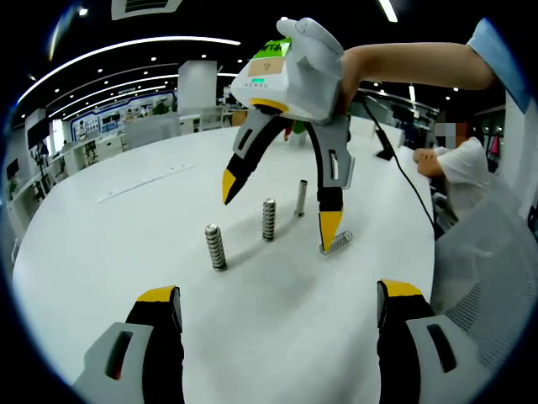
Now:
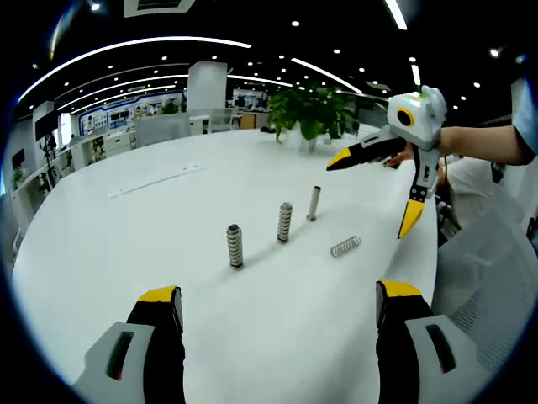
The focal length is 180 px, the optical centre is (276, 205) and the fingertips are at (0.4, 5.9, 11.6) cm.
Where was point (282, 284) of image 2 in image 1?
[267, 285]
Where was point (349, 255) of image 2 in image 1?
[340, 252]
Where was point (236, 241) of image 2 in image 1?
[216, 242]
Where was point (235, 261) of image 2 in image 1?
[217, 262]
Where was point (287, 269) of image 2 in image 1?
[274, 269]
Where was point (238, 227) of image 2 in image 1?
[216, 228]
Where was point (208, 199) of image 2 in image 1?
[194, 198]
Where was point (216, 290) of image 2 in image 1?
[203, 292]
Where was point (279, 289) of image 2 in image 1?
[265, 291]
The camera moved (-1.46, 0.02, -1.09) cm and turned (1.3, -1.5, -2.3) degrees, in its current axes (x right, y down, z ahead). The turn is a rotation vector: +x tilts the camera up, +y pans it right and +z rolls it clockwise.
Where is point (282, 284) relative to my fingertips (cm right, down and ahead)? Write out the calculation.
In image 1: (267, 285)
Lens distortion: small
Corrected for the turn = (267, 285) rotated by (-1.3, 1.5, 2.3) degrees = (268, 290)
Parallax in x = 268 - 282 = -14 px
Pixels from centre = 268 - 276 = -8 px
Depth = (focal length * move right - pixels from centre * move ahead) / parallax = (180 * (-1.46) - (-8) * (-1.09)) / (-14) = (-262.8 - 8.72) / (-14) = -271.52 / (-14) = 19.4 cm
Right of the camera: about 0.6 cm
Down from the camera: about 9.3 cm
Offset = (right, down, depth) - fingertips = (0.6, 9.3, 19.4) - (0.4, 5.9, 11.6) = (0.2, 3.4, 7.8) cm
Between the fingers? no
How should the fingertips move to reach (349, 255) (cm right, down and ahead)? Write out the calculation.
In image 1: (340, 252)
Lens distortion: small
Corrected for the turn = (340, 252) rotated by (-1.3, 1.5, 2.3) degrees = (344, 260)
Parallax in x = 344 - 349 = -5 px, too small to triangulate
Estimated depth: about 23.2 cm
Right of the camera: about 10.4 cm
Down from the camera: about 7.1 cm
Offset = (right, down, depth) - fingertips = (10.4, 7.1, 23.2) - (0.4, 5.9, 11.6) = (10.0, 1.2, 11.6) cm
Between the fingers? no
